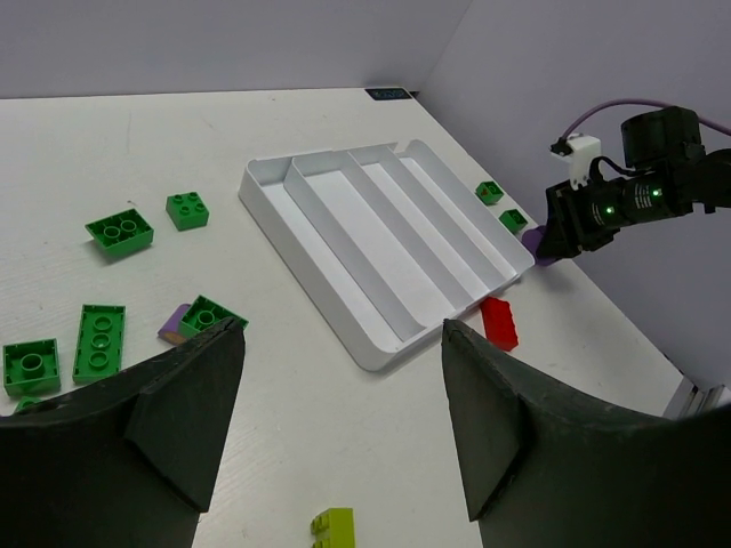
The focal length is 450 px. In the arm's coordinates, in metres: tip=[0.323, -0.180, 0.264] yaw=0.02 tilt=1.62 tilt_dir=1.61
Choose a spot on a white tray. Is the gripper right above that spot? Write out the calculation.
White tray: pixel (392, 246)
Spot straight below the gripper: (211, 516)
Offset right in the picture ≈ 0.155 m
Offset up in the picture ≈ 0.329 m
Picture right, in the arm's axes = (cos(yaw), sin(yaw)) = (cos(0.02), sin(0.02)) = (1.000, 0.020)
Picture up, in the arm's axes = (-sin(yaw), cos(yaw)) = (-0.020, 1.000)
Move = offset right × picture right + offset up × picture up = 0.155 × (1.000, 0.020) + 0.329 × (-0.020, 1.000) = (0.148, 0.332) m
Goal = tip + move = (0.323, -0.180) + (0.148, 0.332) = (0.471, 0.152) m
Distance to move = √(0.148² + 0.332²) = 0.363 m
Lined up (within 0.02 m)? 0.363 ≥ 0.02, so no
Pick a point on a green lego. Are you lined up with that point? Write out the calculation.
Green lego: pixel (103, 322)
Spot straight below the gripper: (211, 516)
Offset right in the picture ≈ -0.117 m
Offset up in the picture ≈ 0.129 m
Picture right, in the arm's axes = (cos(yaw), sin(yaw)) = (cos(0.02), sin(0.02)) = (1.000, 0.020)
Picture up, in the arm's axes = (-sin(yaw), cos(yaw)) = (-0.020, 1.000)
Move = offset right × picture right + offset up × picture up = -0.117 × (1.000, 0.020) + 0.129 × (-0.020, 1.000) = (-0.120, 0.127) m
Goal = tip + move = (0.323, -0.180) + (-0.120, 0.127) = (0.203, -0.053) m
Distance to move = √((-0.120)² + 0.127²) = 0.175 m
Lined up (within 0.02 m)? 0.175 ≥ 0.02, so no
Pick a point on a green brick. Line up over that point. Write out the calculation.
Green brick: pixel (31, 362)
Spot straight below the gripper: (211, 516)
Offset right in the picture ≈ -0.149 m
Offset up in the picture ≈ 0.081 m
Picture right, in the arm's axes = (cos(yaw), sin(yaw)) = (cos(0.02), sin(0.02)) = (1.000, 0.020)
Picture up, in the arm's axes = (-sin(yaw), cos(yaw)) = (-0.020, 1.000)
Move = offset right × picture right + offset up × picture up = -0.149 × (1.000, 0.020) + 0.081 × (-0.020, 1.000) = (-0.151, 0.078) m
Goal = tip + move = (0.323, -0.180) + (-0.151, 0.078) = (0.172, -0.102) m
Distance to move = √((-0.151)² + 0.078²) = 0.170 m
Lined up before moving (within 0.02 m)? 0.170 ≥ 0.02, so no
